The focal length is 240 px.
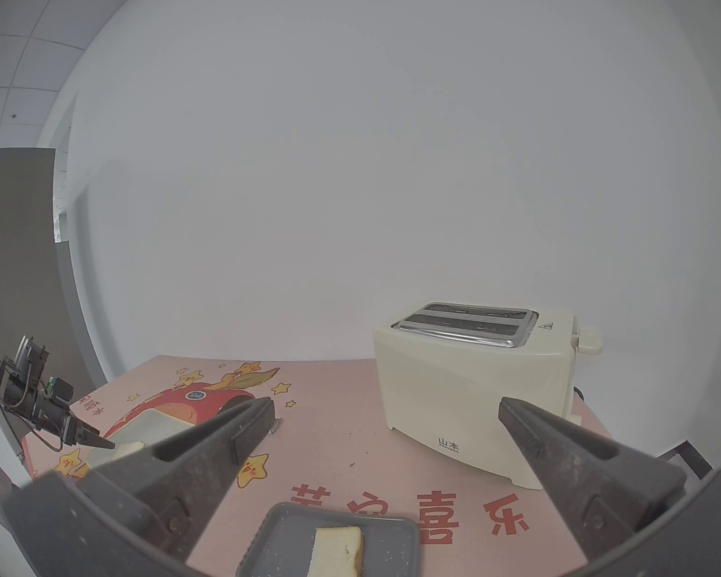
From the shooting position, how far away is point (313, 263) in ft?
1.681

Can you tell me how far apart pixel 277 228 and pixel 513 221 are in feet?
1.590

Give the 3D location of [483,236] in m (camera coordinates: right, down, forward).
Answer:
(0.229, -0.098, 0.416)

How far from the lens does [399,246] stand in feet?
1.511

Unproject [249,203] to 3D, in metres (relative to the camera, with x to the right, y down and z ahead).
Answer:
(-0.258, -0.192, 0.523)

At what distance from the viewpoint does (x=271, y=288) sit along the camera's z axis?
552mm

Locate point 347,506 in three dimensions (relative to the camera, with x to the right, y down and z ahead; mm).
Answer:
(-20, 233, 209)

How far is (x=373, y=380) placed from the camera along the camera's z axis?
44.6 cm

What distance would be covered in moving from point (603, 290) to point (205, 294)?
3.148 feet

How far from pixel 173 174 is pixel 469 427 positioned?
0.866m

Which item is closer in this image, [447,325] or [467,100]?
[447,325]

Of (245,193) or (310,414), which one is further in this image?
(245,193)

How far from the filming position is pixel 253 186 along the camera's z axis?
1.682ft

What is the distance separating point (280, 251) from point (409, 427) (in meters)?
0.428

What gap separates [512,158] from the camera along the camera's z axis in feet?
1.213

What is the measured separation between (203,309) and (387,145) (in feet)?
2.058

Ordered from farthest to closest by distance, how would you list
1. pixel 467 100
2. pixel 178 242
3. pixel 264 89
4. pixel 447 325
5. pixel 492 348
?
pixel 178 242 → pixel 264 89 → pixel 467 100 → pixel 447 325 → pixel 492 348

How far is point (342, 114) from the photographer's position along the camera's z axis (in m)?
0.431

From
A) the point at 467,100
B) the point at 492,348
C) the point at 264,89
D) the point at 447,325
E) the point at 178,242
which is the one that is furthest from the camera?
the point at 178,242

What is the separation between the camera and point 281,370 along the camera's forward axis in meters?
0.544

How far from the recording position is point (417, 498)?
202mm

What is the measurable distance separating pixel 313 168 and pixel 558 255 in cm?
52.5

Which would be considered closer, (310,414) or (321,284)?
(310,414)
